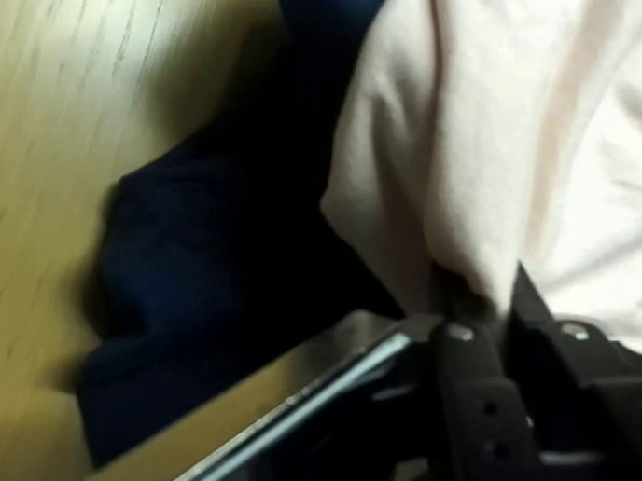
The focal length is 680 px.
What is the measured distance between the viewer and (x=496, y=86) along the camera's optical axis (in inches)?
5.99

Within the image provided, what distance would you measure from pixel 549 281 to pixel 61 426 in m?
0.15

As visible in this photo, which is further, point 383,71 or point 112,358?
point 112,358

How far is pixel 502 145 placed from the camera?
149mm

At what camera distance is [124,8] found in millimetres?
231

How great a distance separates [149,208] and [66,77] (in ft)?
0.16

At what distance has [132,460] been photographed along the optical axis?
95 millimetres

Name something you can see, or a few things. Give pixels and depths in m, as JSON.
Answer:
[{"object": "dark navy garment", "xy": [177, 244], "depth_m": 0.220}, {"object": "cream colored shirt", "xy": [561, 86], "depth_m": 0.165}]

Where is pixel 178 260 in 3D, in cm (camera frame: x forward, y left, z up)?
(21.9, 4.4, -0.6)

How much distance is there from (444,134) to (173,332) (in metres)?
0.11

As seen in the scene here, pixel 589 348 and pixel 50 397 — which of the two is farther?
pixel 50 397

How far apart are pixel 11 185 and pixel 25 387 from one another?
62 millimetres

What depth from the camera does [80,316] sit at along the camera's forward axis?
224 mm

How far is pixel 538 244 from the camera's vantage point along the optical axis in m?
0.16

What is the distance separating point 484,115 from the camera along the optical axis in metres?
0.15

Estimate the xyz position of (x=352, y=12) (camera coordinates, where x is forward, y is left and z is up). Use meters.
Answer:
(0.176, -0.008, 0.059)

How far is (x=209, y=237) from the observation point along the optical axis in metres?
0.22

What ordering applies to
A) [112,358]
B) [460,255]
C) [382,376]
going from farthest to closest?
[112,358]
[460,255]
[382,376]
